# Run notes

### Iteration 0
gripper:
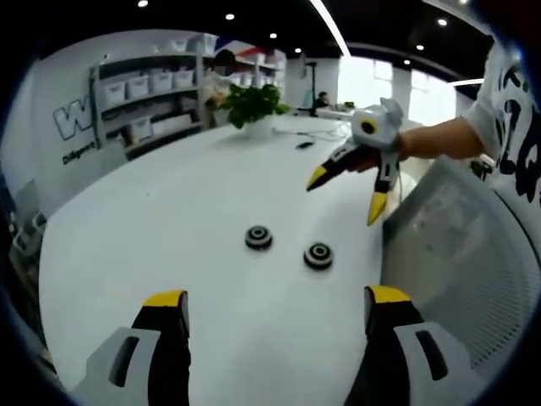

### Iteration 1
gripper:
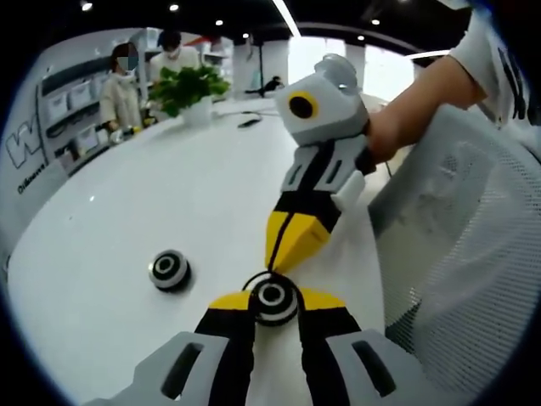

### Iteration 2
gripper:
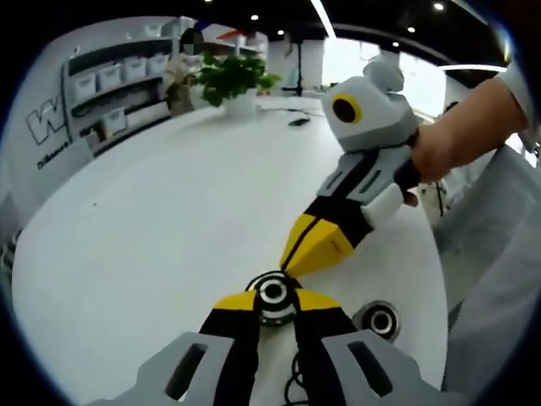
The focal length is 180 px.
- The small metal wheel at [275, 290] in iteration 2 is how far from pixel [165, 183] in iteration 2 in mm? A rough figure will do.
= 279
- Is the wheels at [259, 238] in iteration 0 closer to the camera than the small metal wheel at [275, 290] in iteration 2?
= No.
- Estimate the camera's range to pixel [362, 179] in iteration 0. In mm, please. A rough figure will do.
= 481
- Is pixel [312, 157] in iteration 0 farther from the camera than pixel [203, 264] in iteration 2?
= Yes.
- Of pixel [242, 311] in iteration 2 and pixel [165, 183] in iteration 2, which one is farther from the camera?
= pixel [165, 183] in iteration 2
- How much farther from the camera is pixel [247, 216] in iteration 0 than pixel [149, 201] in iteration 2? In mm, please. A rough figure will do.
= 105
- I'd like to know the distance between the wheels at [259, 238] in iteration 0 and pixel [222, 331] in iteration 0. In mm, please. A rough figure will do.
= 148
